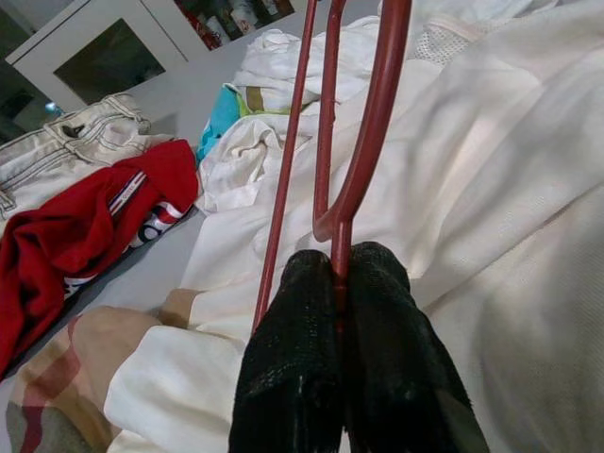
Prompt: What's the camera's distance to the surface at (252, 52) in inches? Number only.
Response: 16.1

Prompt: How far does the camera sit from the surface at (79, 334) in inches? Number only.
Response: 10.0

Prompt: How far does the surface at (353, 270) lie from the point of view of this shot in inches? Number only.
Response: 3.4

